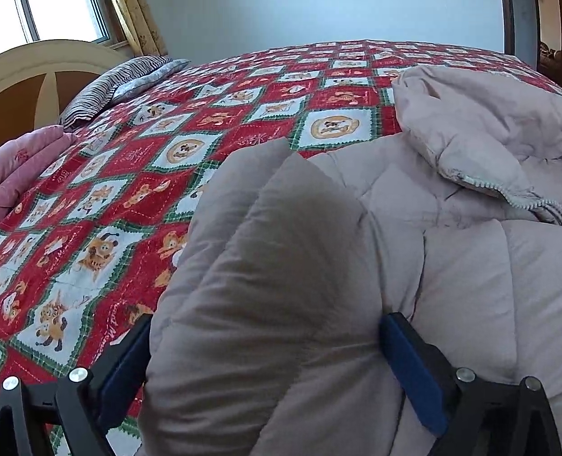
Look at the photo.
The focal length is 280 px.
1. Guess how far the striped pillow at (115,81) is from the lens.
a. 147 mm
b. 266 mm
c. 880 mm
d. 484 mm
c.
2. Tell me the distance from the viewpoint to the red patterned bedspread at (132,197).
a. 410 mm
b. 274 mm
b.
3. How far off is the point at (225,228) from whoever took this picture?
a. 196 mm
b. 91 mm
b.
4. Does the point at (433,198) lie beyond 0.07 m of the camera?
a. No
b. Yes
b.
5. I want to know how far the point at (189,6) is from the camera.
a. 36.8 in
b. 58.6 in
b.
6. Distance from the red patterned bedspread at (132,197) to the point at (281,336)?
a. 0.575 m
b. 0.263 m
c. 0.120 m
b.
